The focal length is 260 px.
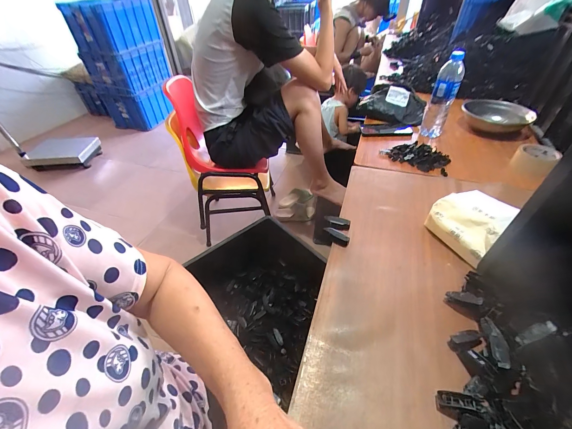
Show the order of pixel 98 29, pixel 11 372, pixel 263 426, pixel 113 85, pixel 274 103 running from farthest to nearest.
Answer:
pixel 113 85
pixel 98 29
pixel 274 103
pixel 263 426
pixel 11 372

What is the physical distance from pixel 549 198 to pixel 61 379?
1.820 feet

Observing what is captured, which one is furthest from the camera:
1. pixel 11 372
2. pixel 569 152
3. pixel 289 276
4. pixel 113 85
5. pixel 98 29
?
pixel 113 85

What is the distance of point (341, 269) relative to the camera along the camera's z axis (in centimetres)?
47.1

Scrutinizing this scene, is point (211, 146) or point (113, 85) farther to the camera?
point (113, 85)

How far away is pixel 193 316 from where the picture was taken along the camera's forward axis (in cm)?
29.4

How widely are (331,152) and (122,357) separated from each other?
1315 millimetres

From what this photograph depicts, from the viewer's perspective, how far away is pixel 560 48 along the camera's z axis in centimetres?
87.1

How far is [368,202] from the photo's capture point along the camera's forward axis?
610 mm

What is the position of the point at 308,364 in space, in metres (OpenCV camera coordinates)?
(0.032, 0.209, 0.361)

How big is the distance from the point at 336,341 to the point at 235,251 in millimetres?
808

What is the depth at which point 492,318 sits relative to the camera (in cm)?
38.6

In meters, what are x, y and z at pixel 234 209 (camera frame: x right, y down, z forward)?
(-0.241, -0.025, 1.222)

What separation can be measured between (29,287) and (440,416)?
44.2 centimetres

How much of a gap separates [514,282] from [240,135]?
2.882ft

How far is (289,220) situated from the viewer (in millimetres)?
1509

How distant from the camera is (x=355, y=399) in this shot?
12.99 inches

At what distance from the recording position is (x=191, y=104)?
1.164 m

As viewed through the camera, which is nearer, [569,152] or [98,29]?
[569,152]

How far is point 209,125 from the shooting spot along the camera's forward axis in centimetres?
96.5

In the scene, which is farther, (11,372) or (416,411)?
(416,411)

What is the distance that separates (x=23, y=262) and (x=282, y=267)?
94.6 centimetres

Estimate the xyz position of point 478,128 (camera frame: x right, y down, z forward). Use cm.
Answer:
(67.8, -30.3, 91.3)
